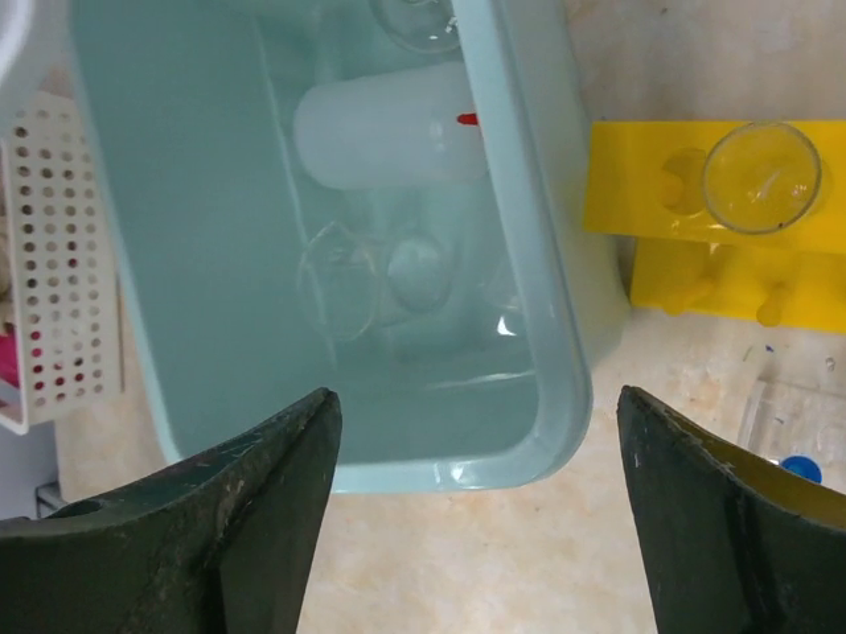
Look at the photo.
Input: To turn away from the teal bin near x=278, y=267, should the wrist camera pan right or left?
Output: right
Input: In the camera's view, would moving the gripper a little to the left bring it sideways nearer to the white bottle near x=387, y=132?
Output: yes
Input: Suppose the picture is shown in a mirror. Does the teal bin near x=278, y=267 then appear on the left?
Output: no
